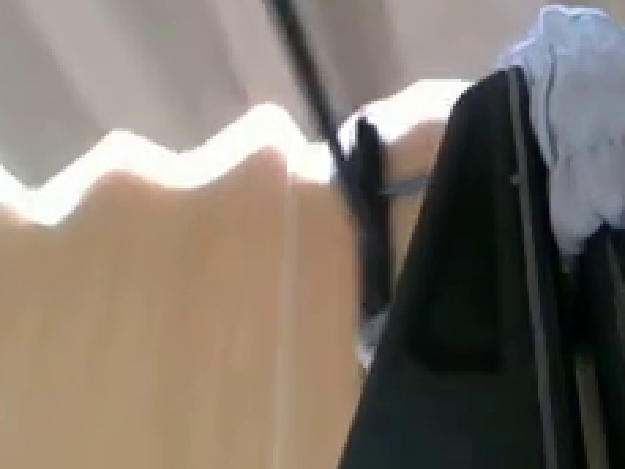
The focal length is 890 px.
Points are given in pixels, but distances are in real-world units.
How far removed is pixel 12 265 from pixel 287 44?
55.2 cm

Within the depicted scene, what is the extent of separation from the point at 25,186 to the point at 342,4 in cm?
45.4

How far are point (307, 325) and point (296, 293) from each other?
1.71 inches

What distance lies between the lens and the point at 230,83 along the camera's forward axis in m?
1.058

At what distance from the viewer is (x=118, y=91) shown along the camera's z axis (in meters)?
1.050

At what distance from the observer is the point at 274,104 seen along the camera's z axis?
3.534 ft

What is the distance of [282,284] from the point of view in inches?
39.17

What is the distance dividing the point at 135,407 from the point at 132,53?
36.2cm

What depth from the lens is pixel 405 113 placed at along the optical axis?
1.072 metres

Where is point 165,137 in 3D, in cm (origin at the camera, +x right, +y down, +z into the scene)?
(-17.1, -11.7, 108.1)

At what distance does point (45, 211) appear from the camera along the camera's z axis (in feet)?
3.839

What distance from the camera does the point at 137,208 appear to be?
1128 millimetres

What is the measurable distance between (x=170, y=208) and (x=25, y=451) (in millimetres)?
301

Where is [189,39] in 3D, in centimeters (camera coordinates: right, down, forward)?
(-13.4, -21.5, 99.0)

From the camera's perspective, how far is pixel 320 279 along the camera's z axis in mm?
983

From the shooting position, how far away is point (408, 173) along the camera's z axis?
1.033m

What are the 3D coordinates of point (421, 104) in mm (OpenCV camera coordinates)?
(127, -159, 1069)
